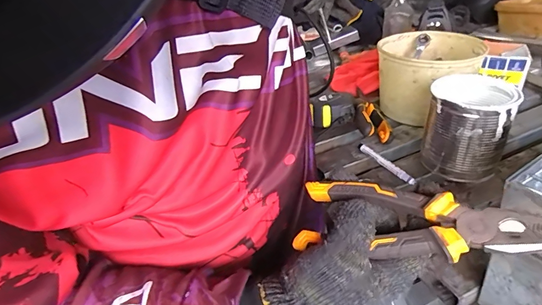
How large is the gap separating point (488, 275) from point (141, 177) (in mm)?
309

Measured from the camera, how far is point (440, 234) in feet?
0.845

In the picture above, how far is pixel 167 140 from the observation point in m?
0.243

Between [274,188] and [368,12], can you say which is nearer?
[274,188]

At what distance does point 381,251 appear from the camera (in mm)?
275

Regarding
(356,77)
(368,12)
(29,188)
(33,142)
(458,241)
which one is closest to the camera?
(33,142)

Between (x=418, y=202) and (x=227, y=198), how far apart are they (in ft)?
0.512

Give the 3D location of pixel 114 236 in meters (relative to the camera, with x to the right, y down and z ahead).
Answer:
(-0.139, 0.075, 0.318)

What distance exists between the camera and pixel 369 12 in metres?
1.011

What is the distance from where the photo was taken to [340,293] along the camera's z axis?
25.6cm

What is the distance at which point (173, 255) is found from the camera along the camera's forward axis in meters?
0.344

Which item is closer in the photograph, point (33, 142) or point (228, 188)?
point (33, 142)

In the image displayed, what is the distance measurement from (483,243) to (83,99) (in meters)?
0.272

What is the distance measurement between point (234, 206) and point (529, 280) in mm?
245

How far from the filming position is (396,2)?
79.3 cm

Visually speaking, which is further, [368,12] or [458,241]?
[368,12]

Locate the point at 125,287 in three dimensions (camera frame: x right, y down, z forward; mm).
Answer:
(-122, 113, 300)

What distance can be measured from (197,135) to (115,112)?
0.229ft

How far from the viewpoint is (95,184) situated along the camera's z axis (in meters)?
0.234

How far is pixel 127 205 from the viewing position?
265mm

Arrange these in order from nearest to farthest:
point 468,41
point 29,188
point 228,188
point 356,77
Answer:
point 29,188 → point 228,188 → point 468,41 → point 356,77

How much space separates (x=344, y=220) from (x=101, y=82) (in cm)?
19.2

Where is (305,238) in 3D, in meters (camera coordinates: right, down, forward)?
(0.029, 0.074, 0.308)
